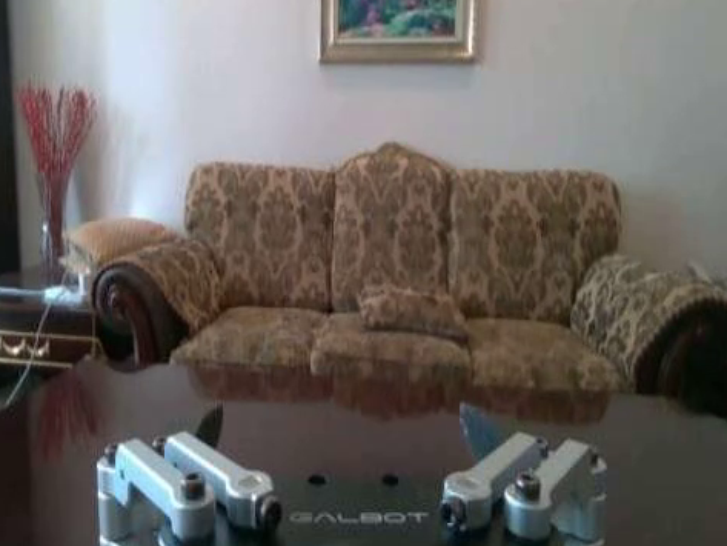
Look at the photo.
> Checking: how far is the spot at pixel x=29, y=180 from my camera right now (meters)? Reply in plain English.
The distance between the lens and the spot at pixel x=29, y=180 is 2.72 metres.
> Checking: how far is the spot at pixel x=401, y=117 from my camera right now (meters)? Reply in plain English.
The distance between the lens and the spot at pixel x=401, y=117 is 2.64 metres.
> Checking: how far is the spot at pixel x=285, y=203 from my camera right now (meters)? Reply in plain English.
The distance between the lens and the spot at pixel x=285, y=203 is 2.39 metres.
